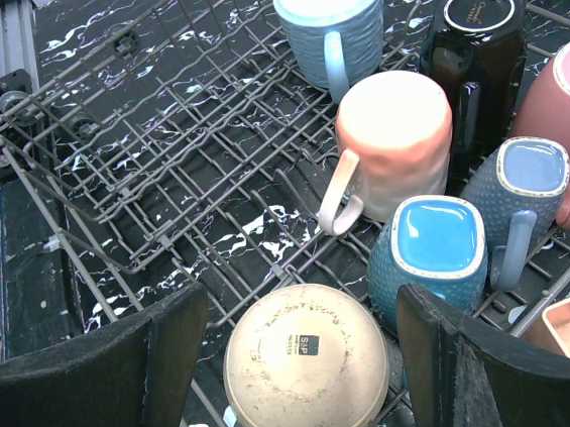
Operator: Of the two sideways gaps around the dish rack at pixel x=185, y=176, is the gap to the left border the larger one?
Robot: No.
Operator: If something struck the dish rack at pixel x=185, y=176 on its right as seen in the photo, would the dish rack at pixel x=185, y=176 move toward the middle or the edge of the frame?
Robot: The edge.
